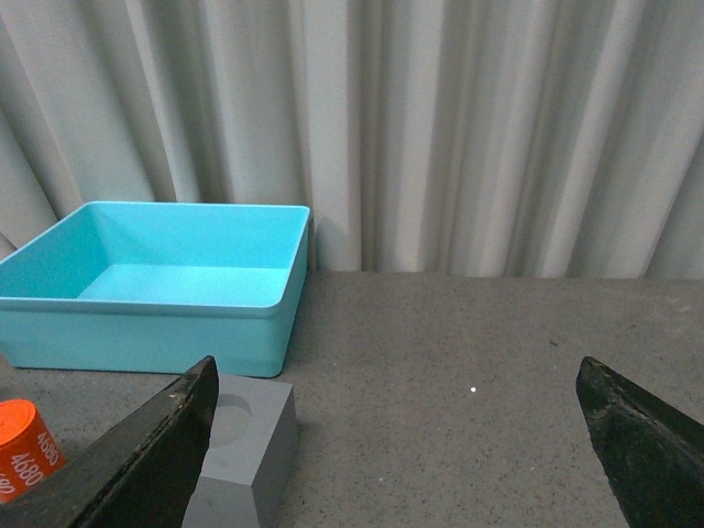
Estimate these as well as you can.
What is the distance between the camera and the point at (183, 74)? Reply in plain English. I'd say 56.1 cm.
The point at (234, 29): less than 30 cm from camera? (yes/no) no
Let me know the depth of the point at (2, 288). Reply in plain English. Its depth is about 47.0 cm.
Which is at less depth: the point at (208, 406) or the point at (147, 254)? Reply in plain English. The point at (208, 406) is the nearer one.
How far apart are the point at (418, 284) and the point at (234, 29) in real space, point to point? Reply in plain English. approx 40.2 cm
